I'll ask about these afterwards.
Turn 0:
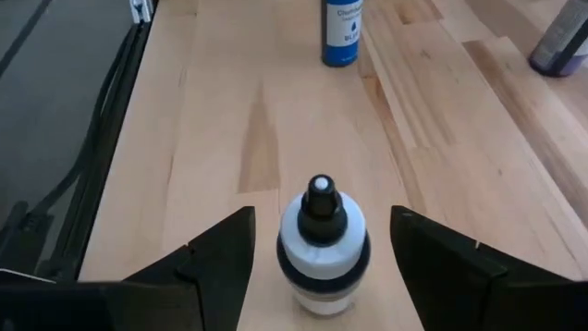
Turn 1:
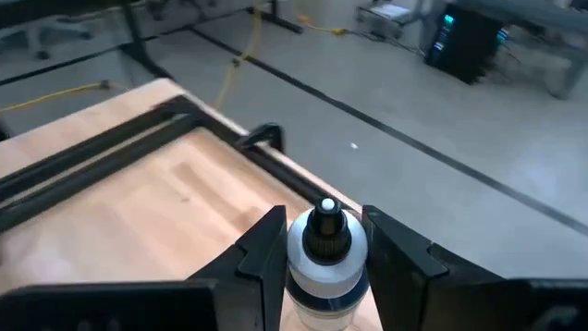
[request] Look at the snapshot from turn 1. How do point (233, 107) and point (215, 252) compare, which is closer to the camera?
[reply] point (215, 252)
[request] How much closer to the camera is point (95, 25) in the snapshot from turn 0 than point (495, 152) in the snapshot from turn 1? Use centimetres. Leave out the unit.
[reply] 151.0
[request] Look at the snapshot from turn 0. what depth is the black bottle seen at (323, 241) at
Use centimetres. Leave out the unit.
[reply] 9.2
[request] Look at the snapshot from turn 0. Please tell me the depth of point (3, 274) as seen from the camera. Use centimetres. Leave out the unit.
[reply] 15.1
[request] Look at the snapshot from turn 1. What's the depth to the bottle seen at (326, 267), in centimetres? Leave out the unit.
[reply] 9.4
